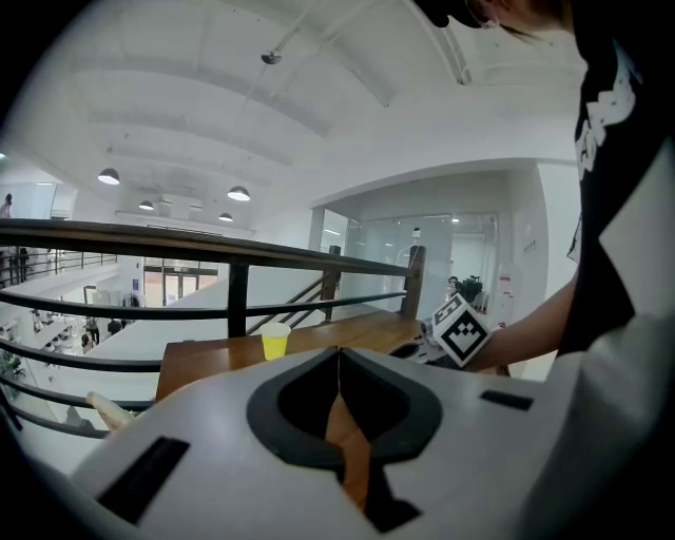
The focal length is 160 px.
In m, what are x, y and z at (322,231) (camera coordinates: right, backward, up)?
(-0.321, -3.732, 0.897)

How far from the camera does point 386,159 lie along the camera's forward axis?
1.868m

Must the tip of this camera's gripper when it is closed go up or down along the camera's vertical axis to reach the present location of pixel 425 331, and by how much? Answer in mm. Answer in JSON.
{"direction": "down", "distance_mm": 57}

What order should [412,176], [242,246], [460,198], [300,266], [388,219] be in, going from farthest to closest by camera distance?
[388,219] → [460,198] → [412,176] → [300,266] → [242,246]

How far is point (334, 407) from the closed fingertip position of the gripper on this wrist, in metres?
0.226

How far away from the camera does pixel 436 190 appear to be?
101.49 inches

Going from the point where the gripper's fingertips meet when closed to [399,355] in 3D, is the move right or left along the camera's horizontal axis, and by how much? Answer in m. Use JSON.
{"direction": "right", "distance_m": 0.112}

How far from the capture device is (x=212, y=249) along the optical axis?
0.390 metres

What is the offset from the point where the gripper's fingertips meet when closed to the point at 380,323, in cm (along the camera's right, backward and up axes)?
(20.5, -61.9, -20.7)

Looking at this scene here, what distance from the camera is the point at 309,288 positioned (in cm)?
244.4

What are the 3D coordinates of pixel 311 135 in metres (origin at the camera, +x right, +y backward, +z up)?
(-0.511, -2.797, 2.849)

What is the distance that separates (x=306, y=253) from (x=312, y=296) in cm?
201.6

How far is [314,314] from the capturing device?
8.389 ft

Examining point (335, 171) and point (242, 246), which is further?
point (335, 171)

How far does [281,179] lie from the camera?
170.37 inches

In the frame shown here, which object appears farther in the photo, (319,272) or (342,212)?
(342,212)

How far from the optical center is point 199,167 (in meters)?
3.200

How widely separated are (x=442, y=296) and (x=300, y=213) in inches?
149.28

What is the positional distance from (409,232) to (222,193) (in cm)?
613.0

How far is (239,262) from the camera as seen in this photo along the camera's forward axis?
1.499 ft

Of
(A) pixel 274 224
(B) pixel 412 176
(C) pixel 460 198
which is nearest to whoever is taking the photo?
(B) pixel 412 176

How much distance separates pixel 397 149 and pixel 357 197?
6.234 ft

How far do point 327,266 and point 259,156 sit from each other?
4.307 metres

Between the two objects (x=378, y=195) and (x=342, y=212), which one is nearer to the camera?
(x=378, y=195)

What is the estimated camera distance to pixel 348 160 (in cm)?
237.9

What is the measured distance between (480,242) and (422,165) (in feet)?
7.834

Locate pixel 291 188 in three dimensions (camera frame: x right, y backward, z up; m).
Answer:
(-1.142, -3.806, 2.100)
